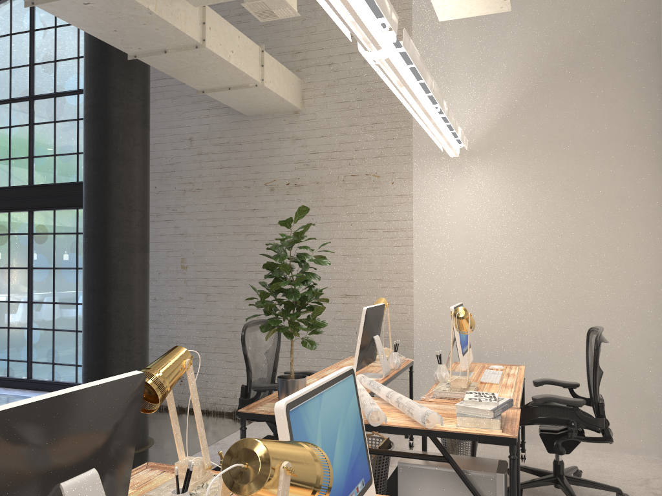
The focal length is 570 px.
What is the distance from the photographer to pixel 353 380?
1609 mm

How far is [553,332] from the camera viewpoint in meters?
4.74

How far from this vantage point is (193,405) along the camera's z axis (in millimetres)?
1872

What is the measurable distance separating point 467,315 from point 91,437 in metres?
2.43

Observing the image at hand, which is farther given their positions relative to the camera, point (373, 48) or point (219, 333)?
point (219, 333)

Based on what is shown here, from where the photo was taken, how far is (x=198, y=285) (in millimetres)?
5908

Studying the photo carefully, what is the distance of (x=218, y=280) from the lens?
5826mm

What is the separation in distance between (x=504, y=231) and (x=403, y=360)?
1.43 metres

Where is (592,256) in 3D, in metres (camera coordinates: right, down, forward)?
(2.12, -0.01, 4.65)

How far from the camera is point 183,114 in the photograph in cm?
600

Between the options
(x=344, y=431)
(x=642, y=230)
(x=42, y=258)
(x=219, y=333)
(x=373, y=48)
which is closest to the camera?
(x=344, y=431)

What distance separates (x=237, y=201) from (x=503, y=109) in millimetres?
2660

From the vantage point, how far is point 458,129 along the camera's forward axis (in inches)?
164

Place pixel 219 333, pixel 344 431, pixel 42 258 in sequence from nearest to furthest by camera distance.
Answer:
1. pixel 344 431
2. pixel 219 333
3. pixel 42 258

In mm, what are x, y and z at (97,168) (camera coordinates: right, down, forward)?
(-1867, -711, 4592)

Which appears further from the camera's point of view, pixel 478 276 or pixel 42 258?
pixel 42 258

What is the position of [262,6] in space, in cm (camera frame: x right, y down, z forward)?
(-38, -139, 319)

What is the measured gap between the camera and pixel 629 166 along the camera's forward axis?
457 centimetres

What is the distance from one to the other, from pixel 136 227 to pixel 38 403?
143 inches

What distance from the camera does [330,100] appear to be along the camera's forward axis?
5446mm

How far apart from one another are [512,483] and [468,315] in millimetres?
1084

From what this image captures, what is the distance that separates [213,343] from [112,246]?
1.68m
